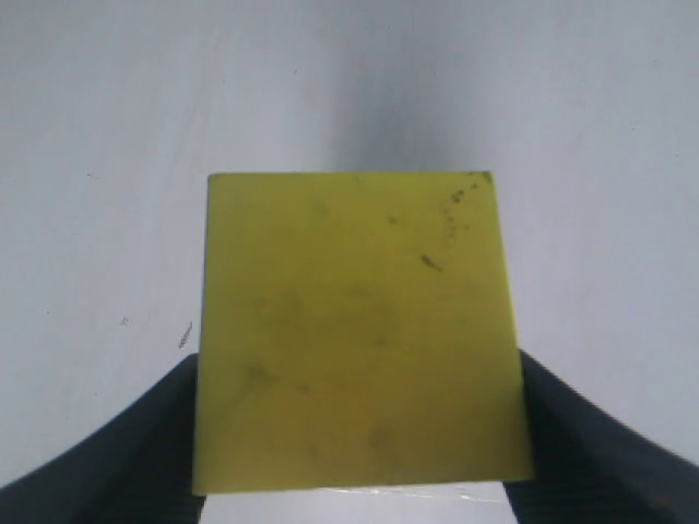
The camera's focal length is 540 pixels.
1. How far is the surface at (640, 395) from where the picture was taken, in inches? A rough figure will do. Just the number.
11
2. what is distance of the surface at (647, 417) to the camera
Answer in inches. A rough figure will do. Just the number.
11
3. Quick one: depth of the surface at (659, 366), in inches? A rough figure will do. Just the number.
11
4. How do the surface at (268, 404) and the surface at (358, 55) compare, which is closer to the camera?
surface at (268, 404)
